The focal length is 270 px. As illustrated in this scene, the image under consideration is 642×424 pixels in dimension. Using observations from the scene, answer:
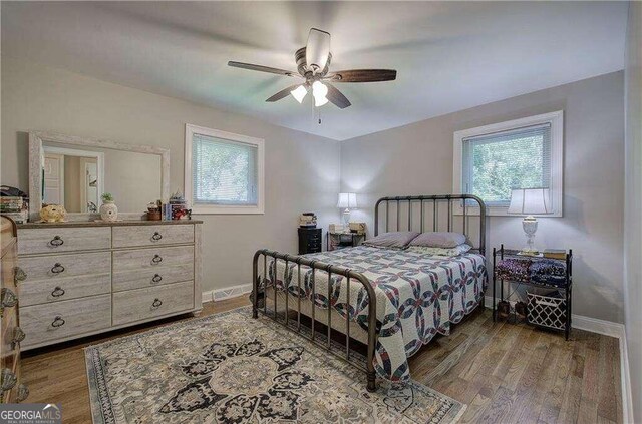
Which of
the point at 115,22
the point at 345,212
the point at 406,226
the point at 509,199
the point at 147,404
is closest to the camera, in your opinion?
the point at 147,404

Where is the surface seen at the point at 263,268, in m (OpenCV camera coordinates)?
(-0.62, 0.61, 2.90)

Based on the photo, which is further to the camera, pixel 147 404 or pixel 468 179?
pixel 468 179

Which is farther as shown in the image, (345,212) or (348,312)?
(345,212)

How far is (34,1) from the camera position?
5.66ft

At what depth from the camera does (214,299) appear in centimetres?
345

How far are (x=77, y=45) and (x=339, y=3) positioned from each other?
84.7 inches

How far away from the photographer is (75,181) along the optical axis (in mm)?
2617

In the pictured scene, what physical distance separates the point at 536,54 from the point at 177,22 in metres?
2.85

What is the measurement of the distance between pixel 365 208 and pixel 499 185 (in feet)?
6.61

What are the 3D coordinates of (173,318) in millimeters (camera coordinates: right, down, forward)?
(-1591, 1143, 2889)

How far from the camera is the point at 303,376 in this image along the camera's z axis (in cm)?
186

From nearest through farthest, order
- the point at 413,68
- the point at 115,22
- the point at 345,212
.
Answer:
the point at 115,22 < the point at 413,68 < the point at 345,212

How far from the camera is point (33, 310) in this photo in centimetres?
210

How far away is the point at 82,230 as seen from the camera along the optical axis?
7.58 ft

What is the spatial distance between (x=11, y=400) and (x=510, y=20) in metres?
3.38

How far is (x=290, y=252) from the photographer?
14.6 ft

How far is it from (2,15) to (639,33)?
3.71 metres

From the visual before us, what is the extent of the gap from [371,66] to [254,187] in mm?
2304

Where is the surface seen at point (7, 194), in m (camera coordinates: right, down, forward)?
(-2.56, -0.14, 2.19)

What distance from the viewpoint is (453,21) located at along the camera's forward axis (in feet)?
6.11

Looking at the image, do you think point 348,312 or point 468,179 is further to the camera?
point 468,179

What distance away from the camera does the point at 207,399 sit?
1.64m
